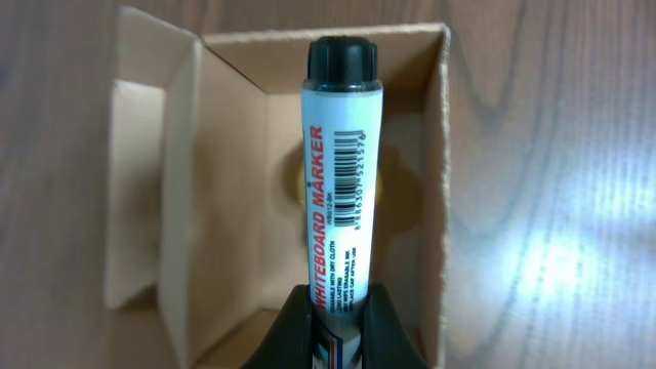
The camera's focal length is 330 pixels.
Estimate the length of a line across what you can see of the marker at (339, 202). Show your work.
Real span ≈ 1.4 cm
Edges: (305, 200), (373, 204)
Apparent span = √((373 − 305)² + (204 − 200)²) = 68 px
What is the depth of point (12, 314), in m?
0.322
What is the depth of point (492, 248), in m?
0.250
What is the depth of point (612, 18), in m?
0.242
